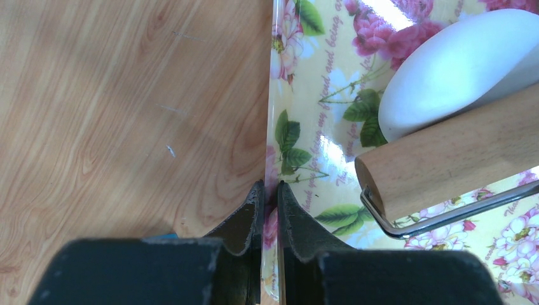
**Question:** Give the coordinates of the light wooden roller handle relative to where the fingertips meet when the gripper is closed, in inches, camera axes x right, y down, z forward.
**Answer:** [3.0, -0.8, -1.9]

